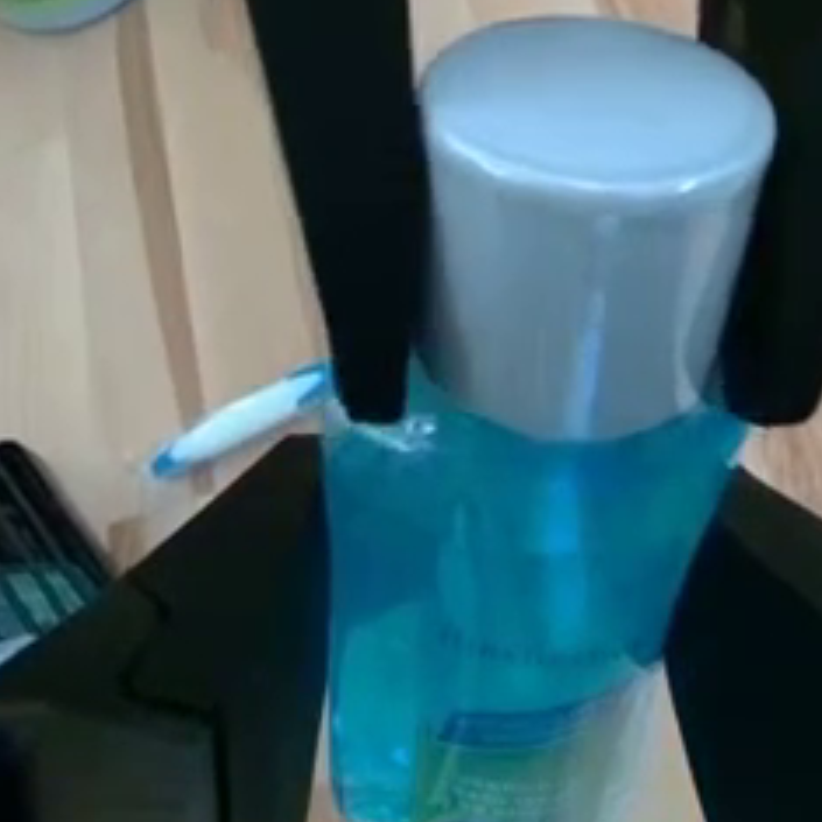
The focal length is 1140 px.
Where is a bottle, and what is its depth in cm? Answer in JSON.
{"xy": [526, 498], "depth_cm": 7.8}
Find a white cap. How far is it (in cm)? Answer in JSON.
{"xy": [603, 131], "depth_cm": 6.7}
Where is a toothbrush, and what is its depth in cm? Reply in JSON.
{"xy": [285, 397], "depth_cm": 39.0}
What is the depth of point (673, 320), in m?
0.07
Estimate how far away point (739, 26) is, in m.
0.08
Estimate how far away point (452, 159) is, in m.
0.07
